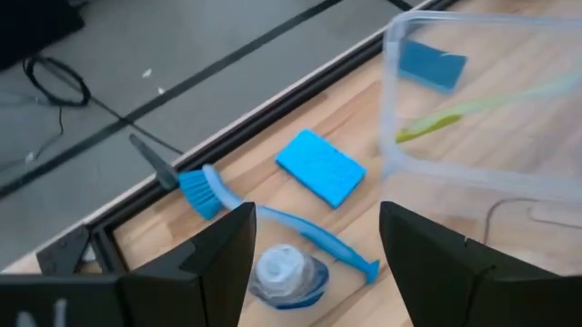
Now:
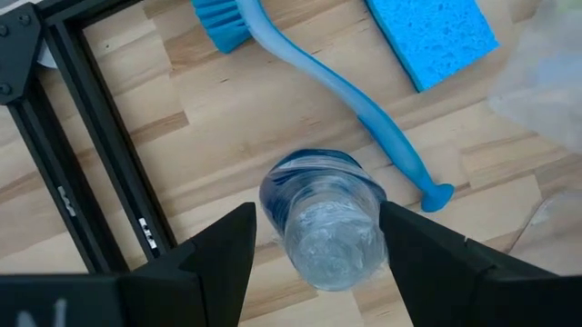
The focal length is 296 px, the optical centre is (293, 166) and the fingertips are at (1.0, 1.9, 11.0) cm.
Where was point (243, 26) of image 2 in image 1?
[216, 200]
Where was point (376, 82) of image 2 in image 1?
[307, 210]
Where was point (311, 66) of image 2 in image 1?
[263, 211]
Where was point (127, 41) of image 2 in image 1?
[142, 230]
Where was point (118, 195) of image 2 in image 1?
out of view
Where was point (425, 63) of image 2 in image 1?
[330, 191]
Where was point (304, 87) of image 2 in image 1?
[263, 226]
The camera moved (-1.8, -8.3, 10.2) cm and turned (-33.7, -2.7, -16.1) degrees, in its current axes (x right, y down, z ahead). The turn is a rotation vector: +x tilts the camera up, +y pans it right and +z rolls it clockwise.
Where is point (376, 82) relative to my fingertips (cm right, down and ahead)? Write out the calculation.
Match in image 1: (307, 210)
Lens distortion: small
Corrected for the turn = (307, 210) rotated by (33.7, 2.7, 16.1) degrees = (336, 34)
Parallax in y = 34 − 82 = -48 px
Pixels from centre = 34 − 166 = -132 px
Depth = (focal length × move down − pixels from centre × move ahead) / parallax = (296 × (-8.3) − (-132) × 10.2) / (-48) = (-2456.8 − (-1346.4)) / (-48) = -1110.4 / (-48) = 23.1 cm
Right of the camera = (x − centre x) × depth / focal length = (376 − 293) × 23.1 / 296 = 6.5 cm
Down from the camera = (y − centre y) × depth / focal length = (82 − 166) × 23.1 / 296 = -6.6 cm
From the fingertips = (right, down, depth) − fingertips = (6.5, -6.6, 23.1) − (1.0, 1.9, 11.0) = (5.5, -8.5, 12.1) cm
Between the fingers? no
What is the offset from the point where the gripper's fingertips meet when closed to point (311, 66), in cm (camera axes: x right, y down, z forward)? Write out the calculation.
Match in image 1: (263, 211)
Lens distortion: small
Corrected for the turn = (263, 211) rotated by (33.7, 2.7, 16.1) degrees = (289, 21)
Parallax in y = 21 − 66 = -45 px
Pixels from centre = 21 − 166 = -145 px
Depth = (focal length × move down − pixels from centre × move ahead) / parallax = (296 × (-8.3) − (-145) × 10.2) / (-45) = (-2456.8 − (-1479)) / (-45) = -977.8 / (-45) = 21.7 cm
Right of the camera = (x − centre x) × depth / focal length = (311 − 293) × 21.7 / 296 = 1.3 cm
Down from the camera = (y − centre y) × depth / focal length = (66 − 166) × 21.7 / 296 = -7.3 cm
From the fingertips = (right, down, depth) − fingertips = (1.3, -7.3, 21.7) − (1.0, 1.9, 11.0) = (0.3, -9.2, 10.7) cm
Between the fingers? no
